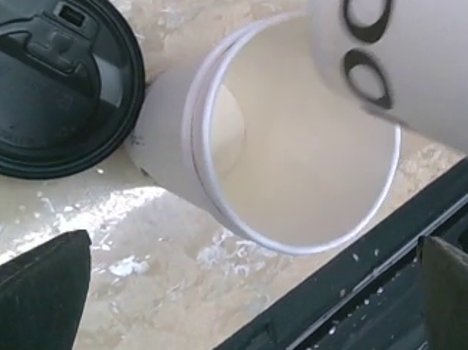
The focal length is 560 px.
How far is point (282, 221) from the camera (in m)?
0.232
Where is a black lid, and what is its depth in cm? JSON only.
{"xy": [32, 71], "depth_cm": 25.3}
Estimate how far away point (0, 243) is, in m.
0.263
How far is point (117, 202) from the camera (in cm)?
29.3
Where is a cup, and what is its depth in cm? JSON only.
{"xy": [241, 131], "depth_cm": 32.8}
